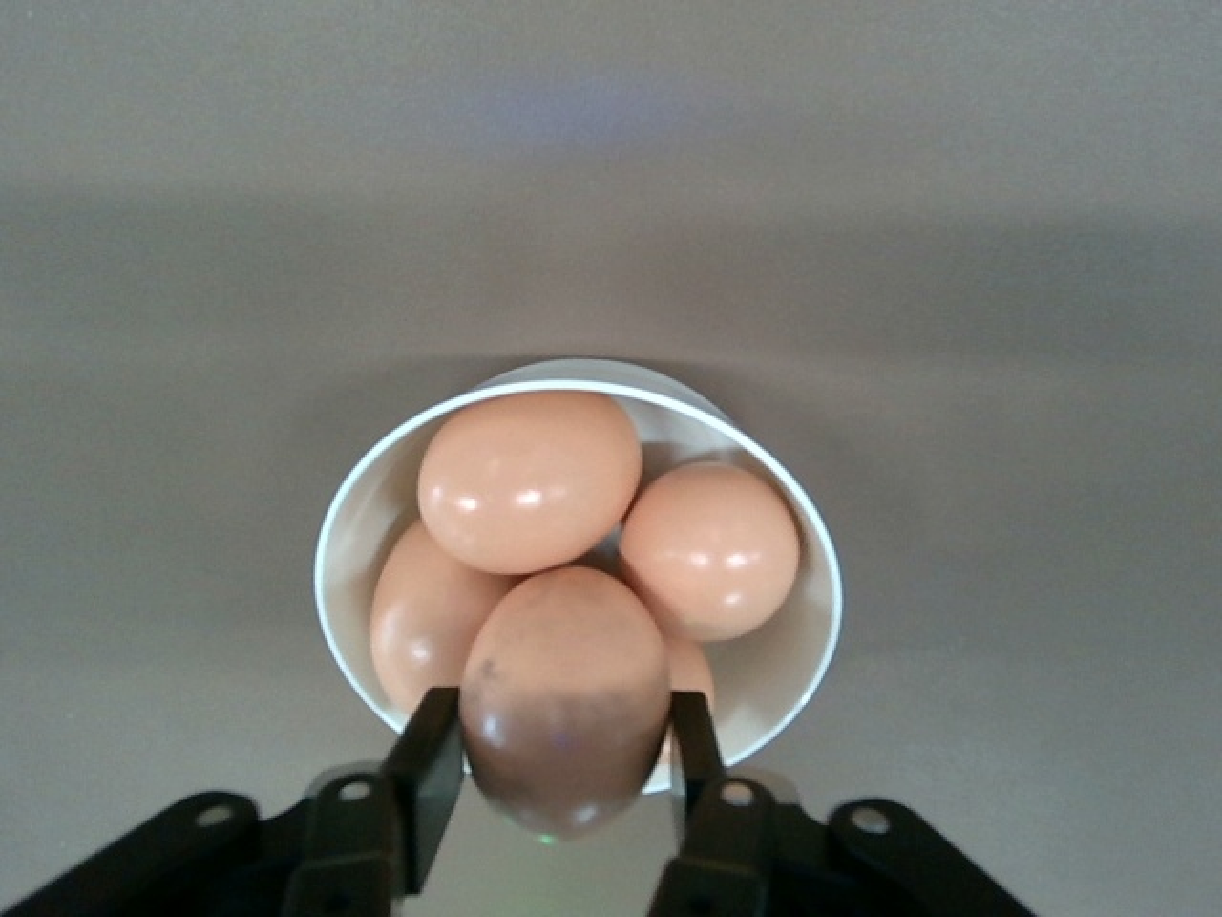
Is the smooth orange-brown egg near (x=568, y=702)'s width under 90 millimetres? (Y/N) Y
What distance separates the smooth orange-brown egg near (x=568, y=702) from the camera? Roughly is fine. 133 millimetres, roughly.
Give me the depth of the round white bowl near (x=802, y=660). Roughly is fine. Somewhere near 177 millimetres.
